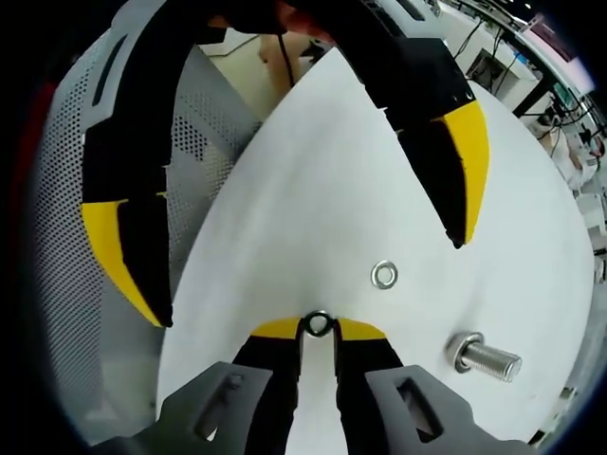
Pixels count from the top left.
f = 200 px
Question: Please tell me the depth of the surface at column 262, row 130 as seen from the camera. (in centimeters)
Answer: Around 15.6 centimeters.

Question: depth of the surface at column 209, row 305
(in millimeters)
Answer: Around 128 millimeters.

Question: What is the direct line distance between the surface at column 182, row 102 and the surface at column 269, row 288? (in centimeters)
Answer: Around 14.8 centimeters.

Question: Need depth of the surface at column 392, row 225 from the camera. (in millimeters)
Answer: Around 137 millimeters.

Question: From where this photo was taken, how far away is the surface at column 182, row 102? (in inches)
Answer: Around 3.9 inches.

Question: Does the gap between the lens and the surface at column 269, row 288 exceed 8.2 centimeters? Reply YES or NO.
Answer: YES.

